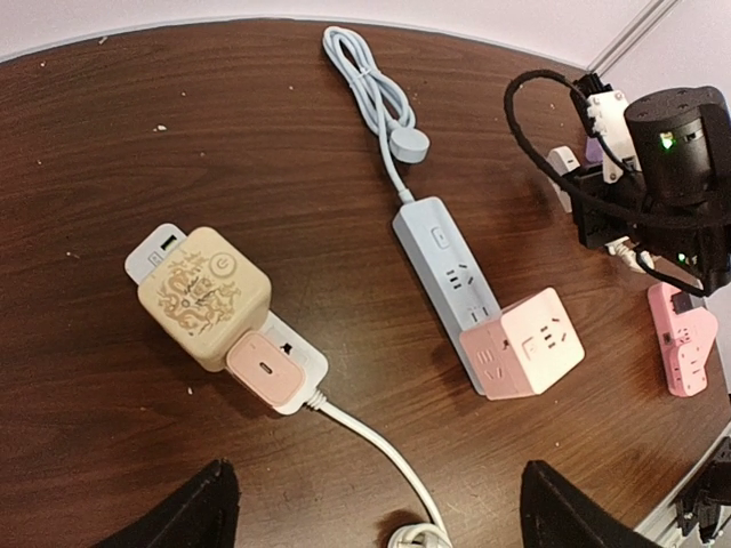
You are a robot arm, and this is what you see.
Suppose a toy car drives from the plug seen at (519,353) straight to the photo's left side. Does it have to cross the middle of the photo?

yes

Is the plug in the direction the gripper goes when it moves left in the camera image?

no

